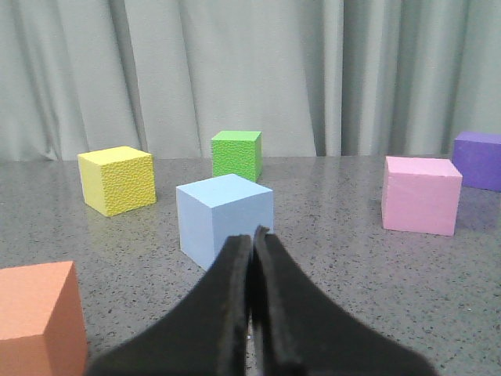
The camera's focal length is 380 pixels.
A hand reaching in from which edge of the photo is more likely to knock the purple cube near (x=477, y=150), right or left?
right

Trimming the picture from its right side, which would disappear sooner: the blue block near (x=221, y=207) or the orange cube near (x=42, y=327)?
the blue block

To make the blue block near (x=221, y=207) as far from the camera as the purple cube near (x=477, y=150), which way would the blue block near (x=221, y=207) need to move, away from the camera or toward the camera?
away from the camera

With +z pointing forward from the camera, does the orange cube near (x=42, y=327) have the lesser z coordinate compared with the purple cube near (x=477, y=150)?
yes

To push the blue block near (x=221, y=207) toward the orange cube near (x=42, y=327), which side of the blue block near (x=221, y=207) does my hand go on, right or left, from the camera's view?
right

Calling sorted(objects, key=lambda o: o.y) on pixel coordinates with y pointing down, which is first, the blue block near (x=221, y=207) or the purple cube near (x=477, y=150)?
the purple cube

